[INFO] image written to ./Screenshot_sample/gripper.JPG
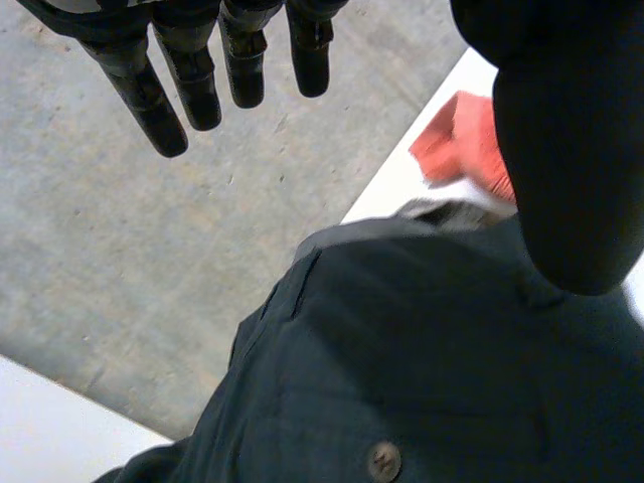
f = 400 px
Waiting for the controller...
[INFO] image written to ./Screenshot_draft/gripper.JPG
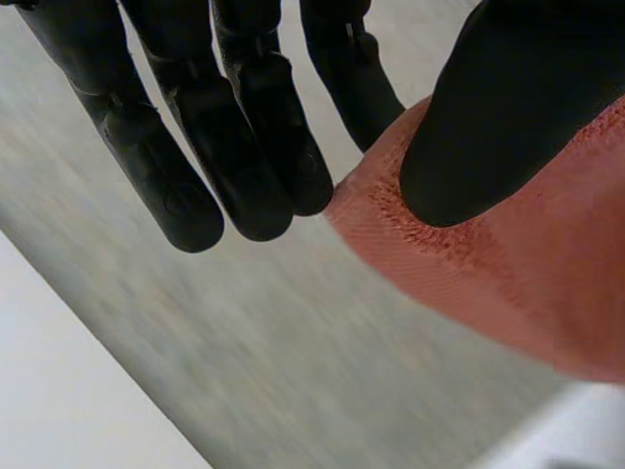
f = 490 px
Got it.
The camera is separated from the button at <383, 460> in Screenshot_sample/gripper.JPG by 16.5 cm.
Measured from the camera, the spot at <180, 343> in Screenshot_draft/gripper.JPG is 55.8 cm away.
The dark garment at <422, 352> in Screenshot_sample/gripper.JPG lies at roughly 18.0 cm from the camera.
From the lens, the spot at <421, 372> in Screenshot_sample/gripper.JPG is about 17.5 cm away.
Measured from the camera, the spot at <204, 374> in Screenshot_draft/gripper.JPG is 55.9 cm away.
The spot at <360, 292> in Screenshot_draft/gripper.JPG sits 54.2 cm from the camera.
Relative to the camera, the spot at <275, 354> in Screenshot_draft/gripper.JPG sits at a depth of 55.2 cm.
